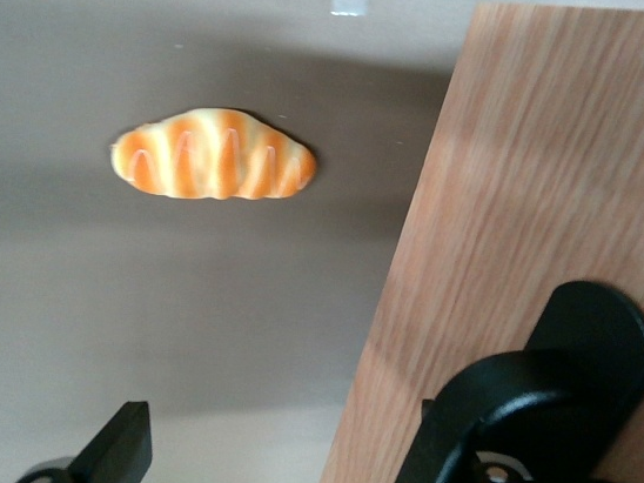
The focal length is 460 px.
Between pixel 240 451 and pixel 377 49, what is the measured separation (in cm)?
41.2

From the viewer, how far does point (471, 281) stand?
15.7 centimetres

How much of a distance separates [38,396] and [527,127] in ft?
1.399

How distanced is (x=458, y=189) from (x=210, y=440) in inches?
15.93

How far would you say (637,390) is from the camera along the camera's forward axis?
0.342 feet

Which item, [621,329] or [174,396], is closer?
[621,329]

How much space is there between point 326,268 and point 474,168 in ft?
0.827

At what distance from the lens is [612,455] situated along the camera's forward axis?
0.366 ft

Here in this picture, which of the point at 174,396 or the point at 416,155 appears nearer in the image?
the point at 416,155

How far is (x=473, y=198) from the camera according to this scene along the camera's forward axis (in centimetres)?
15.9

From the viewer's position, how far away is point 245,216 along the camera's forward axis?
358mm

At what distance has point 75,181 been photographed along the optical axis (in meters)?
0.312

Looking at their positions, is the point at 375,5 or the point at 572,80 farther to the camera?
the point at 375,5

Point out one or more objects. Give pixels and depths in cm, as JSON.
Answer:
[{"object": "toy croissant", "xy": [213, 155], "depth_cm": 29.3}]

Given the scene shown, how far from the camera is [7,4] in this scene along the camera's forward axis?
10.14 inches

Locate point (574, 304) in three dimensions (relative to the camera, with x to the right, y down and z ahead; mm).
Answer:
(66, 17, 119)

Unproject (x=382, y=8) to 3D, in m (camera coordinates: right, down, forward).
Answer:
(0.042, -0.160, 0.313)

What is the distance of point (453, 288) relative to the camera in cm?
16.5
